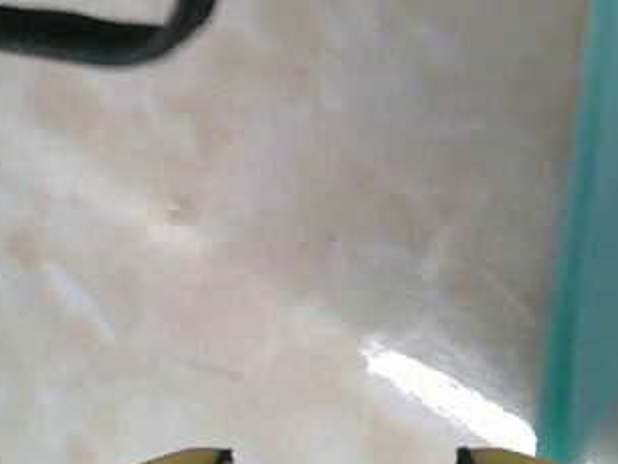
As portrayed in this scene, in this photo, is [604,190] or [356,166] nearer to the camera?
[604,190]

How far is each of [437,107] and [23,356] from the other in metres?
0.127

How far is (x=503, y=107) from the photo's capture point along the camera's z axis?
0.141 meters

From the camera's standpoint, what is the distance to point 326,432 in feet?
0.539

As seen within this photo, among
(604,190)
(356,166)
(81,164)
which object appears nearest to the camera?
(604,190)

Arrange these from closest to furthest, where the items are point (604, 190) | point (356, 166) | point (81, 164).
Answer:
point (604, 190)
point (356, 166)
point (81, 164)

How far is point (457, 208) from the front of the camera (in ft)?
0.483

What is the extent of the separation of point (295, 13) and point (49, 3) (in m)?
0.072

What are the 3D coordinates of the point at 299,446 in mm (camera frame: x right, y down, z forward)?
(-2, 44, 167)

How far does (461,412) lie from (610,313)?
3.4 centimetres

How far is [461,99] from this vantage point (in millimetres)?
145

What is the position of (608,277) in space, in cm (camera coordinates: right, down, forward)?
(5.1, 0.8, 13.4)

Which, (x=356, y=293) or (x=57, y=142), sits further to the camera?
(x=57, y=142)

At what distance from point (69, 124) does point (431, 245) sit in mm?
98

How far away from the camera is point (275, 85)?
16.6 centimetres

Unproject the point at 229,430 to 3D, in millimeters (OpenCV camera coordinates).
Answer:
(-17, 43, 177)

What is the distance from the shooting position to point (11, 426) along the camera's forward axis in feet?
0.695

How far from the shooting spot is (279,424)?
0.170m

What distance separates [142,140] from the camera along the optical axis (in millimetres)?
185

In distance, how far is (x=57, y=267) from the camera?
201mm

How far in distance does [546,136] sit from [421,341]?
45 millimetres

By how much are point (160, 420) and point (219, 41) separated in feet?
0.286
